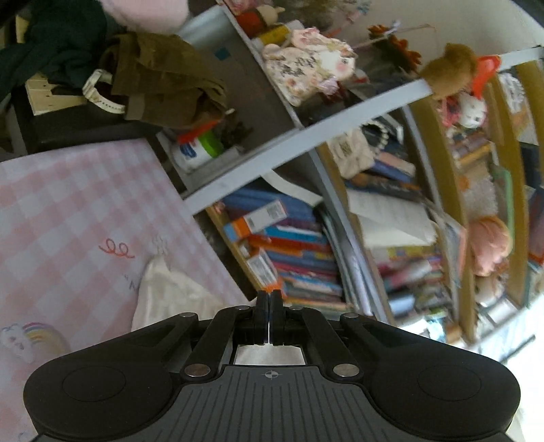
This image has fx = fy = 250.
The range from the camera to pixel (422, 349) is 6.2 centimeters.
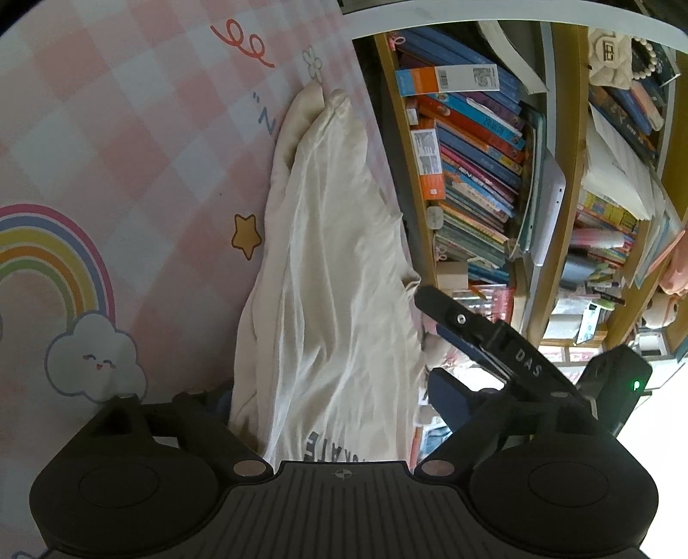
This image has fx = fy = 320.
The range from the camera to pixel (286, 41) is 18.7 centimeters.
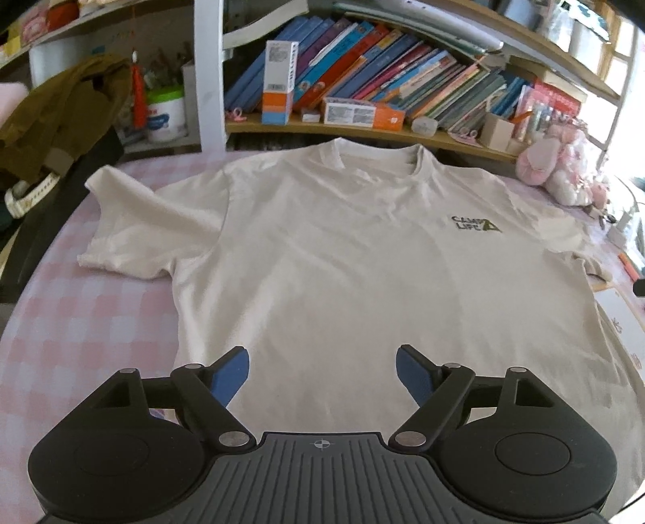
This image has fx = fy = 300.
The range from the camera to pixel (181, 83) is 47.9 centimeters.
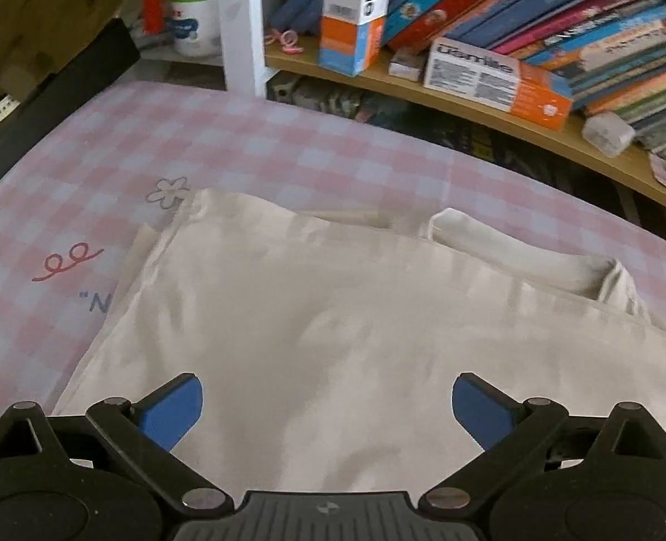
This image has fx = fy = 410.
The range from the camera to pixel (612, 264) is 26.7 centimeters.
